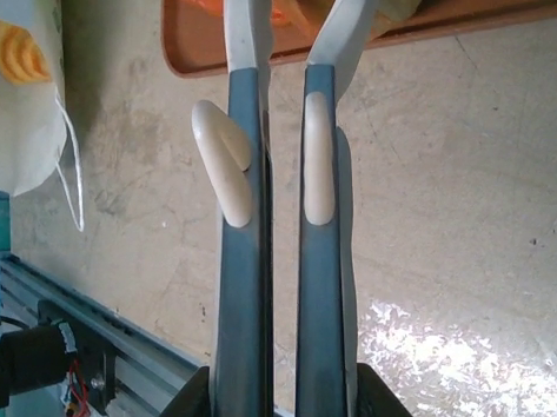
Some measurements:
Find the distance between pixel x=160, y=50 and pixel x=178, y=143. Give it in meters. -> 0.073m
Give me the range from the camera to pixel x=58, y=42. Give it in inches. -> 15.7in
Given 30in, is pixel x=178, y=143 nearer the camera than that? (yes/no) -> yes
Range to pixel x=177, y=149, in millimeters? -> 331mm
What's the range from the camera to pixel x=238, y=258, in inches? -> 3.5in
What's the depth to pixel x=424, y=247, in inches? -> 7.6in
